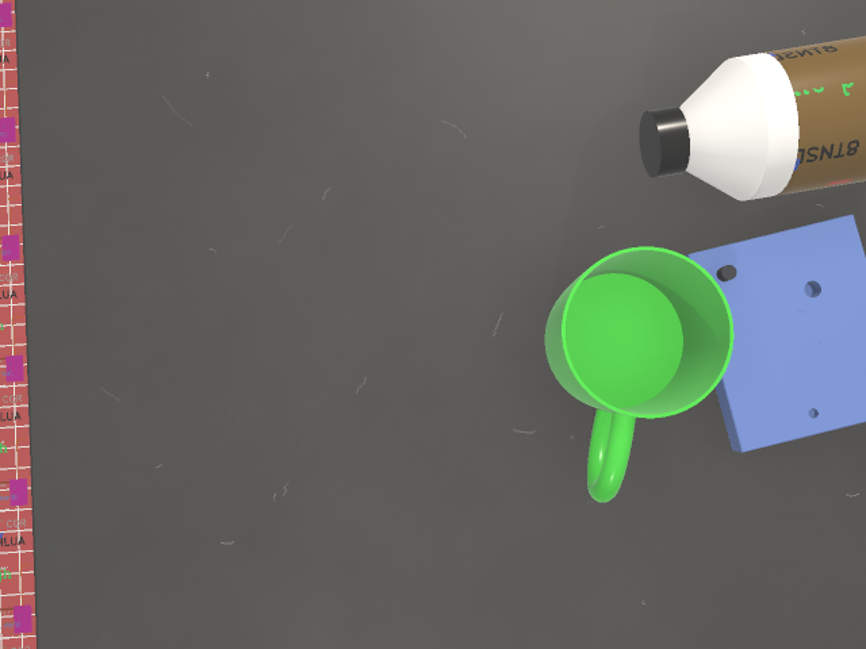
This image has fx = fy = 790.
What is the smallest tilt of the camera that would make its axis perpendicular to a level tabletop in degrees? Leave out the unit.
5

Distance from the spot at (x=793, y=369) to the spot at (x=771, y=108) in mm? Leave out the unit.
122

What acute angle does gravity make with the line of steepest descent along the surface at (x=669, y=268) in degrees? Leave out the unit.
1

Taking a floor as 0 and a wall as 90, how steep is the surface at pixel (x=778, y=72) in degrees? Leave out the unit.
27

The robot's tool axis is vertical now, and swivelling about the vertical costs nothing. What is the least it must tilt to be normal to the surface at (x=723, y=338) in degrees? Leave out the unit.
89

